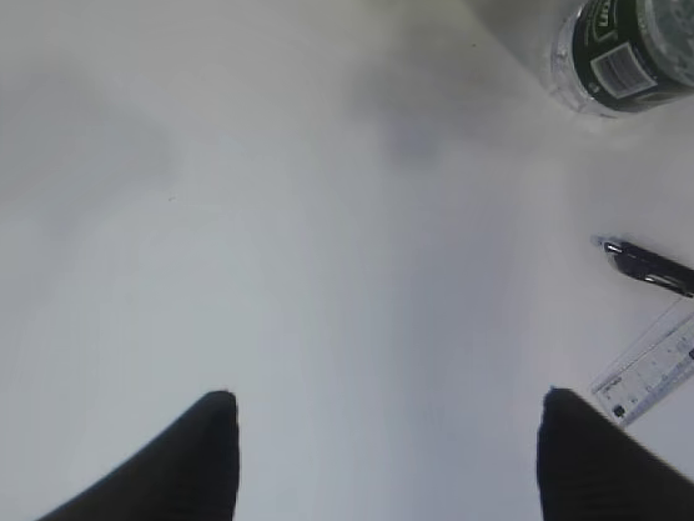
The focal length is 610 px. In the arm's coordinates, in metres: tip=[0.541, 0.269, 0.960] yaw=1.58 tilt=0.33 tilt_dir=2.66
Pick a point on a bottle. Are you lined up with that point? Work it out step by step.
Bottle: pixel (653, 43)
Spot straight below the gripper: (324, 306)
Offset right in the image ≈ 0.118 m
Offset up in the image ≈ 0.109 m
Image right, in the arm's axes = (cos(yaw), sin(yaw)) = (cos(1.58), sin(1.58)) = (-0.009, 1.000)
Image up, in the arm's axes = (-sin(yaw), cos(yaw)) = (-1.000, -0.009)
Move = offset right × image right + offset up × image up = 0.118 × (-0.009, 1.000) + 0.109 × (-1.000, -0.009) = (-0.110, 0.117) m
New position = tip + move = (0.541, 0.269) + (-0.110, 0.117) = (0.431, 0.386) m
Distance to move = √((-0.110)² + 0.117²) = 0.161 m
Lined up (within 0.02 m)? 0.161 ≥ 0.02, so no
